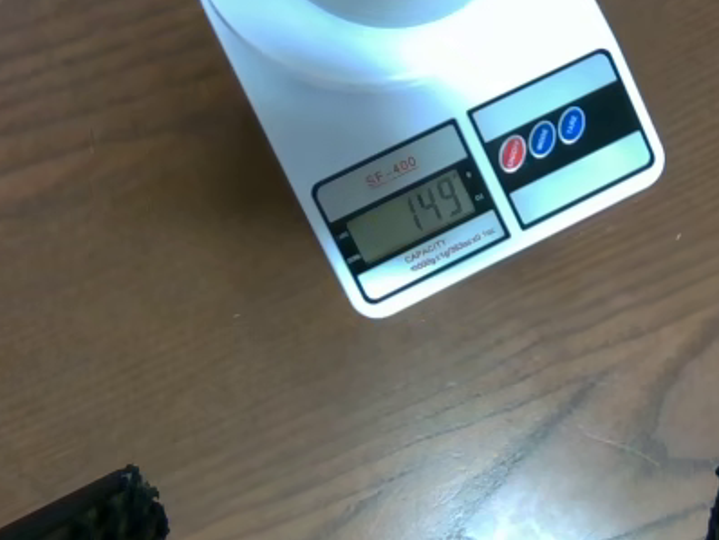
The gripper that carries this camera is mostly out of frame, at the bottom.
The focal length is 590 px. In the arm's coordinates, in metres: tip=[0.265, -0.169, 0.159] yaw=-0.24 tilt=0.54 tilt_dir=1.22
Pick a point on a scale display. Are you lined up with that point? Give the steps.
Scale display: pixel (432, 204)
Going straight down, the gripper lands at: (413, 412)
Offset right in the image ≈ 0.007 m
Offset up in the image ≈ 0.088 m
Image right, in the arm's axes = (cos(yaw), sin(yaw)) = (cos(-0.24), sin(-0.24)) = (0.971, -0.238)
Image up, in the arm's axes = (-sin(yaw), cos(yaw)) = (0.238, 0.971)
Move = offset right * image right + offset up * image up = 0.007 * (0.971, -0.238) + 0.088 * (0.238, 0.971) = (0.028, 0.084) m
Goal = tip + move = (0.265, -0.169) + (0.028, 0.084) = (0.293, -0.085) m
Distance to move = sqrt(0.028^2 + 0.084^2) = 0.089 m
Lined up (within 0.02 m)? 0.089 >= 0.02, so no
